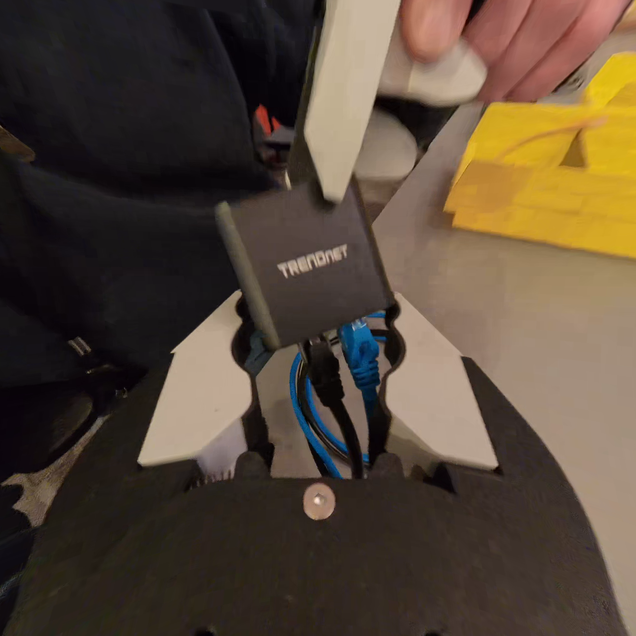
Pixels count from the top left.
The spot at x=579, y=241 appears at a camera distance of 13.9 inches.
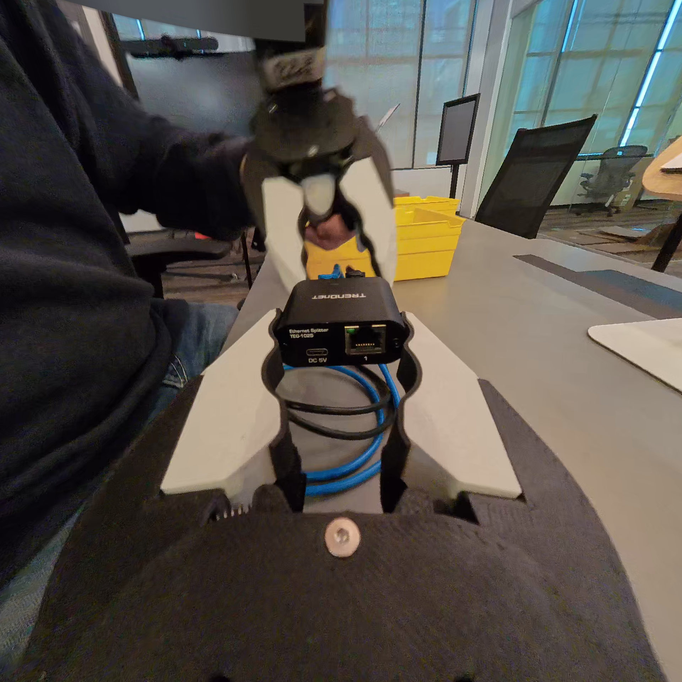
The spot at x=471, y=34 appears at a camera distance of 155.3 inches.
